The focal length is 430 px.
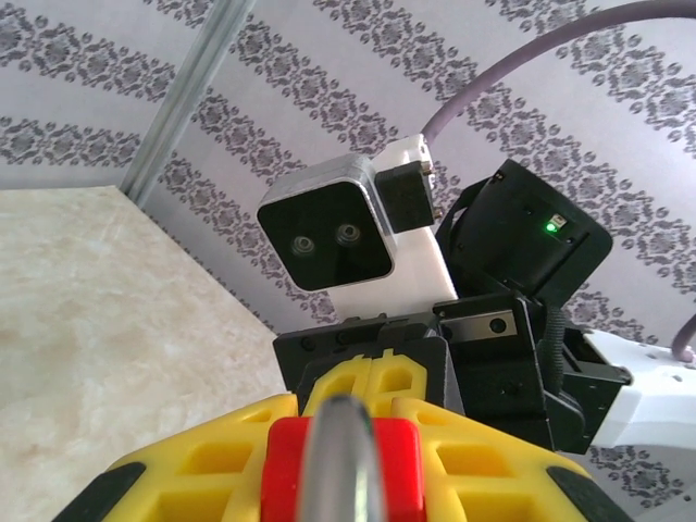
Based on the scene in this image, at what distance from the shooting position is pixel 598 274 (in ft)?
1.982

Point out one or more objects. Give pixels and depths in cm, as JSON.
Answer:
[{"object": "shackle", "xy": [337, 446], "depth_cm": 5.4}]

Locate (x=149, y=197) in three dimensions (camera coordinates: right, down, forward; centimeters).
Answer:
(-36.3, -12.7, 80.8)

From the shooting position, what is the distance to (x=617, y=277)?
59.8 cm

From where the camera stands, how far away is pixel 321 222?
0.145m

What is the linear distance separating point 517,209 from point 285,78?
57.4 cm

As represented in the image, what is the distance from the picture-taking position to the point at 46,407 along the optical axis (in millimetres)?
392

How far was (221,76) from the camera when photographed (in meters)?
0.718

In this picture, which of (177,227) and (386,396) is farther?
(177,227)

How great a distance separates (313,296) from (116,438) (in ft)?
1.285

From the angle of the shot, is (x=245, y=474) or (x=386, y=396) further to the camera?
(x=386, y=396)

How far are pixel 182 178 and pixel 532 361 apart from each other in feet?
2.446

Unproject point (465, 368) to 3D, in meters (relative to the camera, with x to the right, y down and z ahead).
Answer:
(0.049, 0.040, 0.165)

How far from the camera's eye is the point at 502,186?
220 mm

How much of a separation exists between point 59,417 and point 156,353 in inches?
5.44

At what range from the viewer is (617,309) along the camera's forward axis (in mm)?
606

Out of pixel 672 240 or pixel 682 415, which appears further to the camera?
pixel 672 240

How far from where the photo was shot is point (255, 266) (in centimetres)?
76.8
